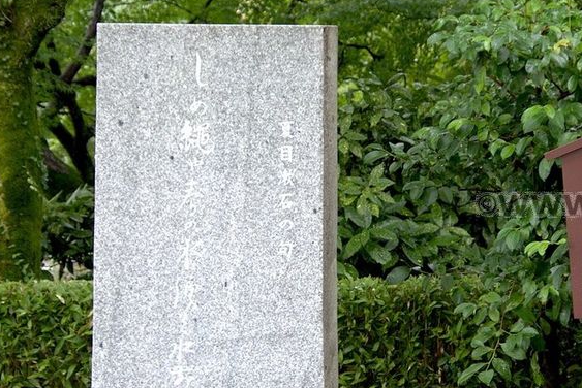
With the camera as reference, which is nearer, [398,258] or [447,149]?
[447,149]

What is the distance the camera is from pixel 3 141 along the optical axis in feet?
25.4

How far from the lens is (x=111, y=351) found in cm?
491

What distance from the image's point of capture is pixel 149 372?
16.1ft

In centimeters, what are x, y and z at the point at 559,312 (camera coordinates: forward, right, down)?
(505, 137, 61)

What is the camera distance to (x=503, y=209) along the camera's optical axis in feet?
18.8

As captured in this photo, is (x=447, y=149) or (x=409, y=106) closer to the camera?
(x=447, y=149)

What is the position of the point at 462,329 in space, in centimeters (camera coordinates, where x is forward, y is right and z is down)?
(604, 104, 83)

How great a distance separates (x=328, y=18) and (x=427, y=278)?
4166 millimetres

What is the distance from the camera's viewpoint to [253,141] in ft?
15.7

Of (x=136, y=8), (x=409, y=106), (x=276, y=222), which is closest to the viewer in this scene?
(x=276, y=222)

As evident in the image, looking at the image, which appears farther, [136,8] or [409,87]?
[136,8]

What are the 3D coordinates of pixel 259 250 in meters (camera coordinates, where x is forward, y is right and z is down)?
(4.81, -0.15, 0.27)

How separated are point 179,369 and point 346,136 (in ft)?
9.35

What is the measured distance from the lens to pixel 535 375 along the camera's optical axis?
5.45 m

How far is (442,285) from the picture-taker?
5.80m

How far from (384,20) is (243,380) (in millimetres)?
5785

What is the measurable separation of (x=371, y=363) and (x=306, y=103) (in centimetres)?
209

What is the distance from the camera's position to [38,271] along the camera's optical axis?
26.0 ft

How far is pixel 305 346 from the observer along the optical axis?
15.7ft

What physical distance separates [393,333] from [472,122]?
159 cm

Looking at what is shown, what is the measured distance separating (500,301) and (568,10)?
5.09 feet

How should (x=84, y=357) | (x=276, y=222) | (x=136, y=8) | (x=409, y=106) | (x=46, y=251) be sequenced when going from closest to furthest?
(x=276, y=222)
(x=84, y=357)
(x=409, y=106)
(x=46, y=251)
(x=136, y=8)
